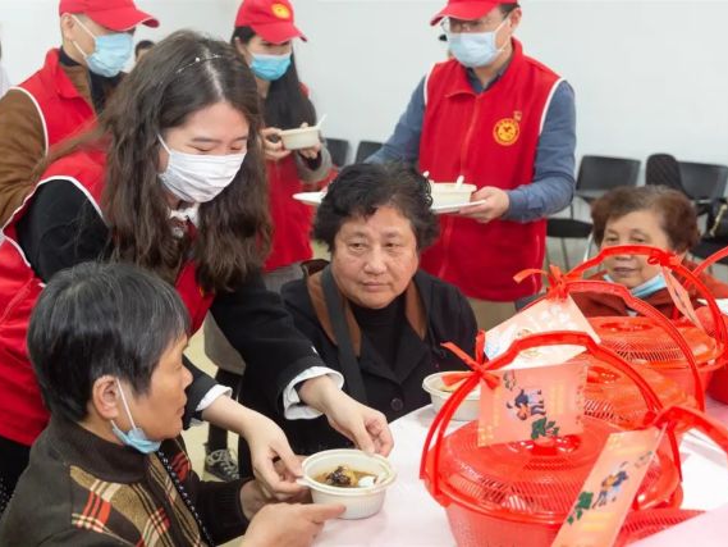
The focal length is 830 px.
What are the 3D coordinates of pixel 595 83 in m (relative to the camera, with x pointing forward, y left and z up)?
(6.00, -1.67, 1.37)

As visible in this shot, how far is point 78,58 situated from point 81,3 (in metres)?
0.15

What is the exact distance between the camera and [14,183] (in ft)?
6.91

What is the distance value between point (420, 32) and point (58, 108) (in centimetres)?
507

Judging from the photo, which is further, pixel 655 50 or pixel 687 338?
pixel 655 50

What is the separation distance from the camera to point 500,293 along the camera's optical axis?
8.81ft

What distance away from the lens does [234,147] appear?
1.49 m

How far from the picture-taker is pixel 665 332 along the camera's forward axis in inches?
60.6

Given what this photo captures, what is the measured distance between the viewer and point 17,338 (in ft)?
4.90

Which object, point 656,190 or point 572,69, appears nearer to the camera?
point 656,190

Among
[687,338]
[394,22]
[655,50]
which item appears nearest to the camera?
[687,338]

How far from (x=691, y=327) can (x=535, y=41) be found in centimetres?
493

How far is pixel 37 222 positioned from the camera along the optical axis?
4.63 feet

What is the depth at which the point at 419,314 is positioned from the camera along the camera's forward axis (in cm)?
208

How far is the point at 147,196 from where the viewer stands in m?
1.45

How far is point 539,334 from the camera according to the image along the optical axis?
981 mm

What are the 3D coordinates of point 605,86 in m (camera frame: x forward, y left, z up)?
(5.96, -1.73, 1.34)

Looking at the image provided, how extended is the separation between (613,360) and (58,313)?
78cm

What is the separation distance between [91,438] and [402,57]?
6186 mm

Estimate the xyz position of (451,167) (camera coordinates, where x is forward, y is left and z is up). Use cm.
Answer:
(274, -29, 35)

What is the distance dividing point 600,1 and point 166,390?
5.38 m

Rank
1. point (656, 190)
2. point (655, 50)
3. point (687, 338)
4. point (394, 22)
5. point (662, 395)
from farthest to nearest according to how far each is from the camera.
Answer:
point (394, 22), point (655, 50), point (656, 190), point (687, 338), point (662, 395)

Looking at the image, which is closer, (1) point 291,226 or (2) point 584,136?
(1) point 291,226
